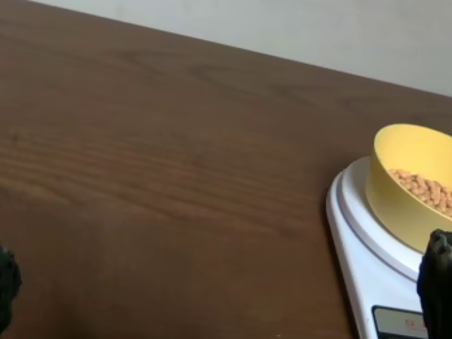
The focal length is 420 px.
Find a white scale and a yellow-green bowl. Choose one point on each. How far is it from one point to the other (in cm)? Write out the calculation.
White scale: pixel (378, 261), depth ≈ 30.3 cm
Yellow-green bowl: pixel (416, 148), depth ≈ 37.0 cm
Difference across the image ≈ 9.6 cm
Depth difference = 37.0 - 30.3 = 6.7 cm
Total distance = √(difference across the image² + depth difference²) = √(9.6² + 6.7²) = 11.7 cm
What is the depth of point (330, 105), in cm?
54.7
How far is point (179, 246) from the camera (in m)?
0.300
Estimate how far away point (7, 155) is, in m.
0.327
